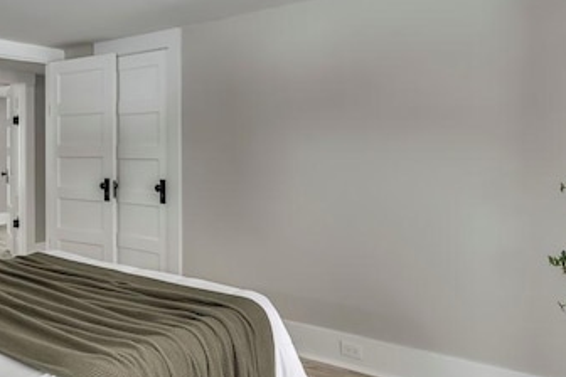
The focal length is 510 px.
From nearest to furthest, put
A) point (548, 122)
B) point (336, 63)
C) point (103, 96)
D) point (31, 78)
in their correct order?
point (548, 122), point (336, 63), point (103, 96), point (31, 78)

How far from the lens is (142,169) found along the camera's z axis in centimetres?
400

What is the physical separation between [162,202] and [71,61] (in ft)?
4.88

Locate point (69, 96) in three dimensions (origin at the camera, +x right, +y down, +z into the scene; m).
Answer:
(-1.84, -0.79, 4.18)

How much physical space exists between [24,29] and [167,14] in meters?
1.18

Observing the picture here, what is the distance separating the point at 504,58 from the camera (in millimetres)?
2588

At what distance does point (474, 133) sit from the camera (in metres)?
2.70

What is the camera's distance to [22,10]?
10.1 feet

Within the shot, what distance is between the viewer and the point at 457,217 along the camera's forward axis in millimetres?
2778

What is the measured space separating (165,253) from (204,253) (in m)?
0.38

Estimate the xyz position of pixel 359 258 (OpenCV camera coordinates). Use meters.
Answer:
(0.44, 0.40, 3.10)

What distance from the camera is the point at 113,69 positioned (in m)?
3.93

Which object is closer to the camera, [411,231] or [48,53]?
[411,231]

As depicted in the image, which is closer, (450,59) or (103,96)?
(450,59)

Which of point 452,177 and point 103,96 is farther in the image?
point 103,96

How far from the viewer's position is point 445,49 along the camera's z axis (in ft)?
8.97

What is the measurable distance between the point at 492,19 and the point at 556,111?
552 mm

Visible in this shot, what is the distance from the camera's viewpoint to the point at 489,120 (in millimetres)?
2654

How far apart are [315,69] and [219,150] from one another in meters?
0.92

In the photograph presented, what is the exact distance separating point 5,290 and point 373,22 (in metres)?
2.34

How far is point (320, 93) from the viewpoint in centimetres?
315

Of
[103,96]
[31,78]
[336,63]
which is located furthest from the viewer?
[31,78]

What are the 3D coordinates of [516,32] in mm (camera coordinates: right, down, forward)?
(1136, -775, 2549)
